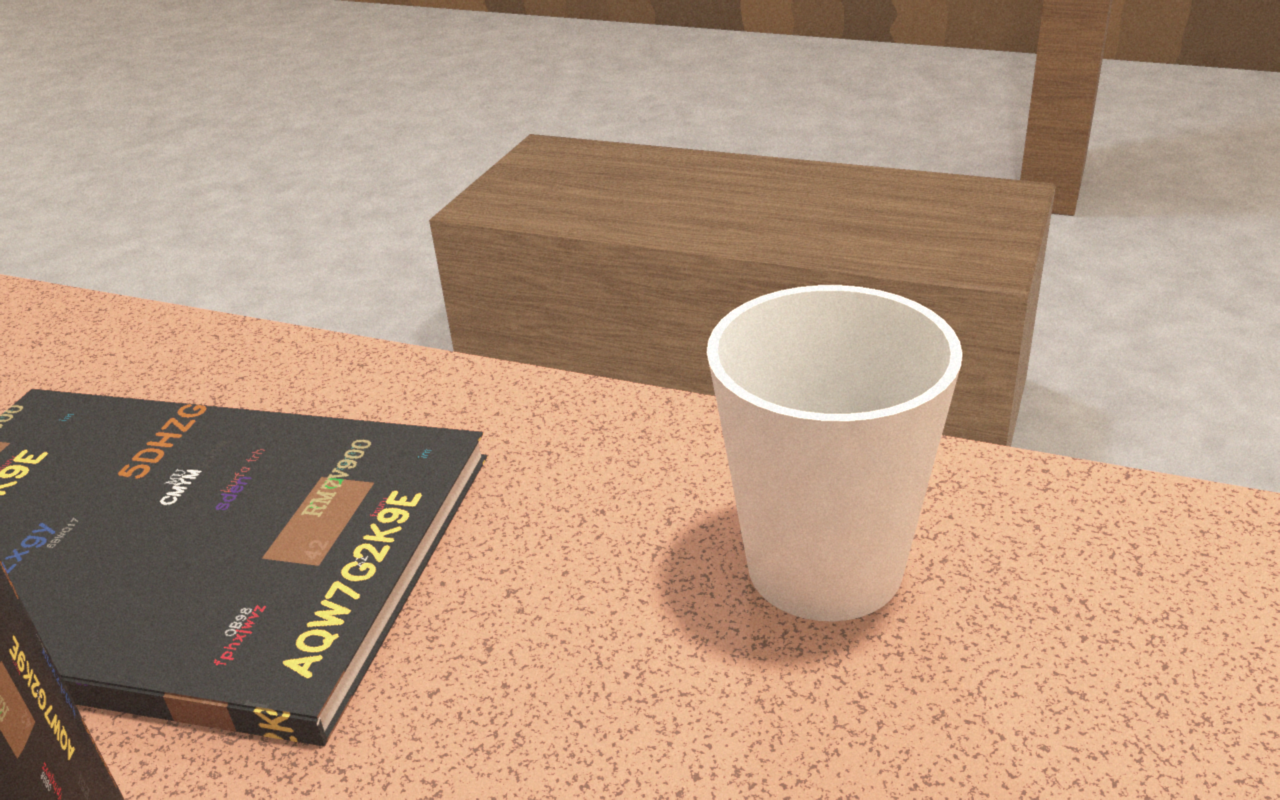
The cup at pixel <831, 470> has a width of 6.2 centimeters.
The cup at pixel <831, 470> sits 31.2 centimeters from the camera.
At full length, the cup at pixel <831, 470> measures close to 10.1 centimeters.
